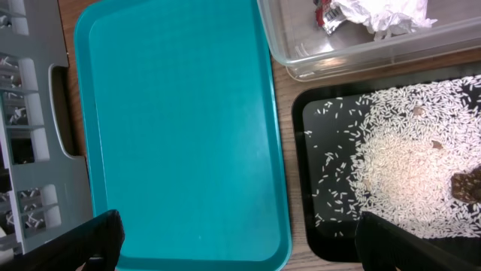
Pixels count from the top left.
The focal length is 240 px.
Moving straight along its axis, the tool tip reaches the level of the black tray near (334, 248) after 0.138m.
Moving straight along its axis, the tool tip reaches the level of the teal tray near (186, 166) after 0.226m.
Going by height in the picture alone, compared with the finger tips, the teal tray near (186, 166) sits higher.
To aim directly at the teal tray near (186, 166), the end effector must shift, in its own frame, down.
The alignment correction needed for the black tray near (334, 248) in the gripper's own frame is 0.116m to the right and 0.176m down.
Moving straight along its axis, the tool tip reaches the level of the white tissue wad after 0.169m.
